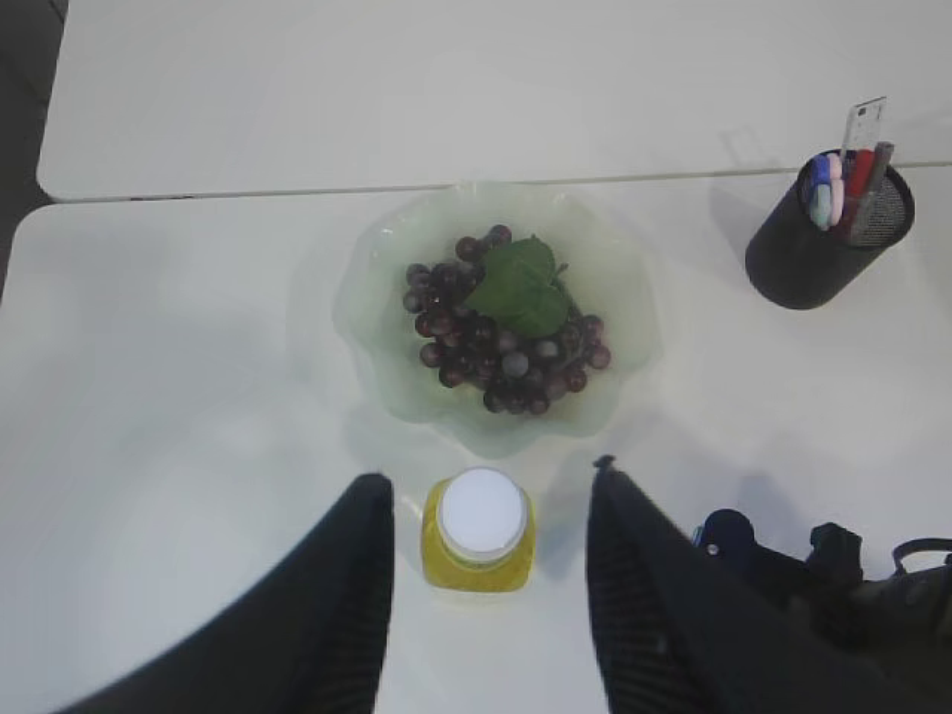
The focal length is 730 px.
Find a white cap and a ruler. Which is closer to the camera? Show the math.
White cap: at (479, 513), depth: about 32.6 cm
Ruler: at (866, 121), depth: about 50.8 cm
Comparison: 32.6 < 50.8
Closer to the camera: white cap
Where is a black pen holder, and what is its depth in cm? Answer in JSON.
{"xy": [826, 240], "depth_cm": 51.1}
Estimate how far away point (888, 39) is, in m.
0.72
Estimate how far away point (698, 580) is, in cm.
8.5
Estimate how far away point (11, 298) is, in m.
0.58
